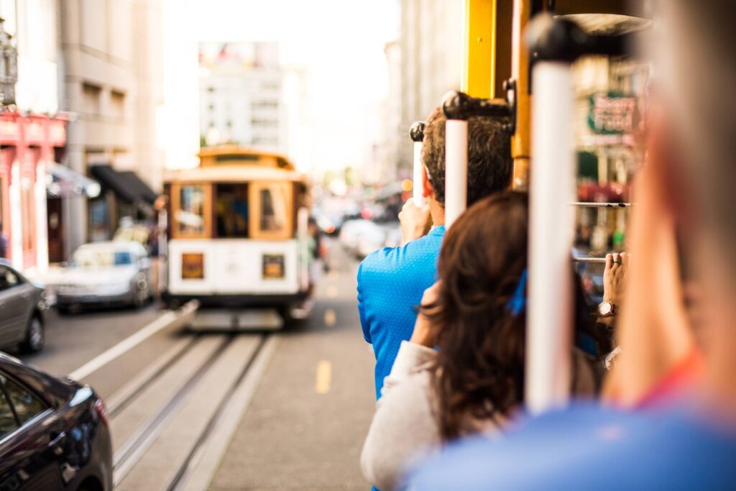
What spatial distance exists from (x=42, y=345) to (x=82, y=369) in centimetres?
182

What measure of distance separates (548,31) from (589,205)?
141cm

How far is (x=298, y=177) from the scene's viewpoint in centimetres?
1611

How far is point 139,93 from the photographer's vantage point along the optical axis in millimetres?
43969

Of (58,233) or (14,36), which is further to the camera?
(58,233)

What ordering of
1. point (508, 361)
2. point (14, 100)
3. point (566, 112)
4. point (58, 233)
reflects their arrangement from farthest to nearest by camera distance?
point (58, 233) → point (14, 100) → point (508, 361) → point (566, 112)

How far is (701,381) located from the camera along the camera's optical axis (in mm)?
1048

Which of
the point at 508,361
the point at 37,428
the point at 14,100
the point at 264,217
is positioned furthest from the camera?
the point at 264,217

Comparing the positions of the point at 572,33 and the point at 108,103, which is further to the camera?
the point at 108,103

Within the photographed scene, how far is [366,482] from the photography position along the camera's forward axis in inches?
278

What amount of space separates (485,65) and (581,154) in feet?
61.1

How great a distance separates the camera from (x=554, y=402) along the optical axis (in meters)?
1.24

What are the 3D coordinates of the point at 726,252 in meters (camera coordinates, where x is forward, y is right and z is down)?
(1.02, 0.44, 0.01)

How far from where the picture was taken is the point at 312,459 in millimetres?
7734

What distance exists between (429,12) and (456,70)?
20.9 m

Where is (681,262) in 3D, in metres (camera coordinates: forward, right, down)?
(1.10, 0.42, 0.02)

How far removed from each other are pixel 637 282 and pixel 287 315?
15858mm

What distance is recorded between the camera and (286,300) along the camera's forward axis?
1541 centimetres

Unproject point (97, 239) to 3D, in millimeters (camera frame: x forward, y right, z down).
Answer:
(36375, -11908, -253)

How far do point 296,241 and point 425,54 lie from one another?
60228 millimetres

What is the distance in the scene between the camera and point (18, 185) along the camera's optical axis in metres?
24.8

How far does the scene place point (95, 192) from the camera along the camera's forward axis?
29.2 m

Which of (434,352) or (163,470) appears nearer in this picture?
(434,352)
